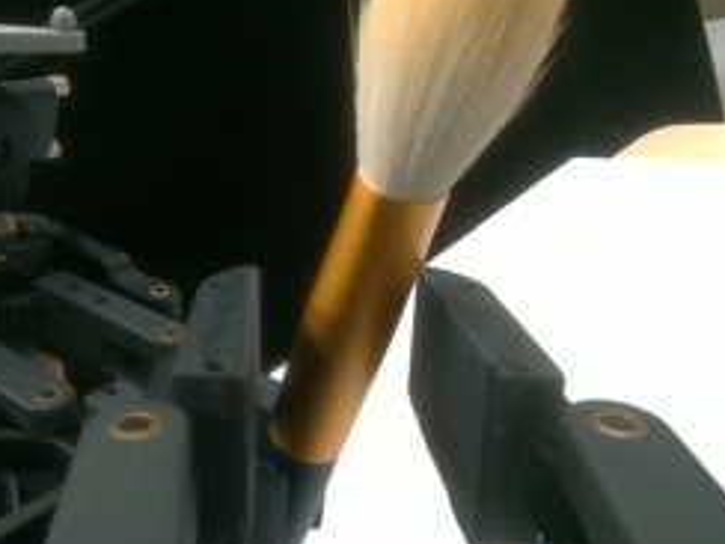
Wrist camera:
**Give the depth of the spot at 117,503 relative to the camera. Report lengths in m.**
0.055 m or so.

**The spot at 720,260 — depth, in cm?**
Roughly 40.4 cm.

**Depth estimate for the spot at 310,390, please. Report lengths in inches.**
Close to 3.7 in.

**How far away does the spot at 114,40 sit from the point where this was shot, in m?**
1.029 m from the camera.

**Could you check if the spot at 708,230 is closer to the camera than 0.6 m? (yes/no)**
yes

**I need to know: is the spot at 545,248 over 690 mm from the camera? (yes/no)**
no

